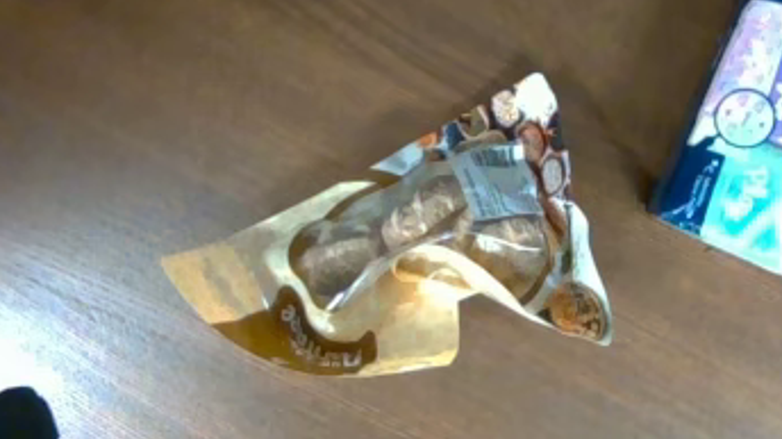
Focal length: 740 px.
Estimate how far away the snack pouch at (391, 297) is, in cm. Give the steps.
Actual size ≈ 16.4 cm
Edge pixels: (268, 359), (575, 206)
Size in the image = √((575 − 268)² + (359 − 206)²) = 343 px
Distance = focal length × actual size ÷ size in the image = 740 × 16.4 ÷ 343 = 35.4 cm
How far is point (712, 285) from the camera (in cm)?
39.2
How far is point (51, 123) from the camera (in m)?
0.41
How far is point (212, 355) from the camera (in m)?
0.41
